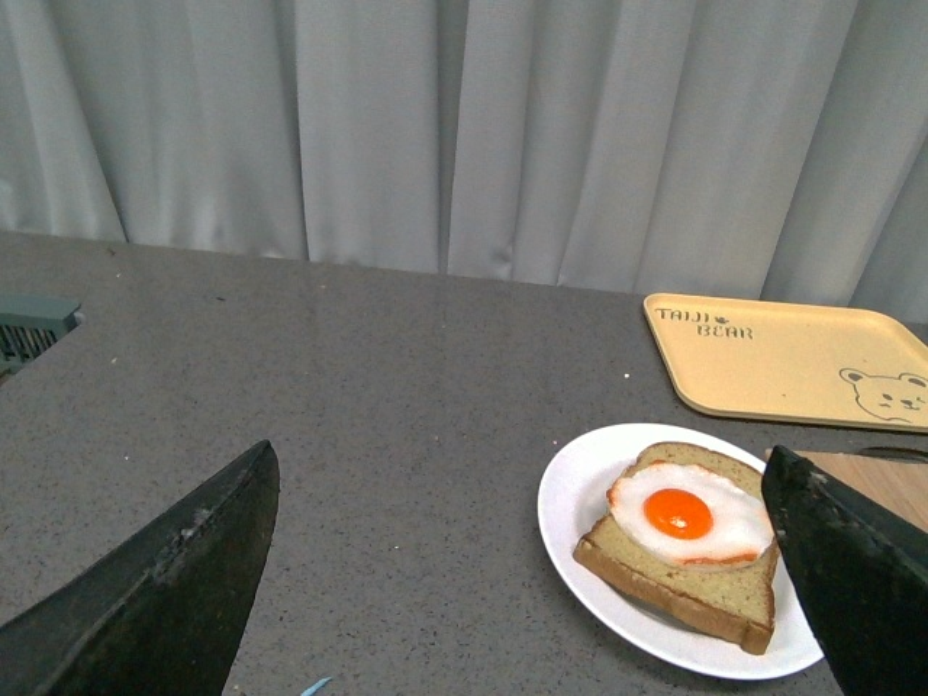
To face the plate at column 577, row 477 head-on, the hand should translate 76 mm to the right and 227 mm down.
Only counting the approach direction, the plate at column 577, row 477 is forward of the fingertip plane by 250 mm.
